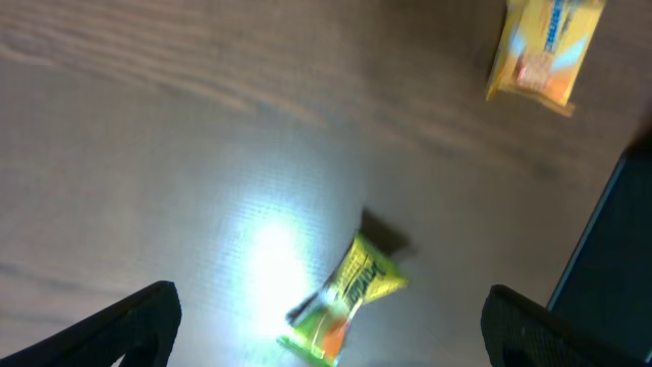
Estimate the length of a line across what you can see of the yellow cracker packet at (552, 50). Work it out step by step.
Real size ≈ 5.2 cm
Edges: (502, 39), (583, 58)
Size in the image = √((583 - 502)² + (58 - 39)²) = 83 px
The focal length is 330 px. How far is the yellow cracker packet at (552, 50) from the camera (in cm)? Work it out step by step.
Depth = focal length · real size / size in the image = 330 · 5.2 / 83 = 20.7 cm
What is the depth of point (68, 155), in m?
0.28
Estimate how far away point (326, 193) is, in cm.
26.8
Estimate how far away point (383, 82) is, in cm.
24.7
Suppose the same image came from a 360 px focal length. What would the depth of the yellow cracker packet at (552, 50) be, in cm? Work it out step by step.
Depth = focal length · real size / size in the image = 360 · 5.2 / 83 = 22.6 cm
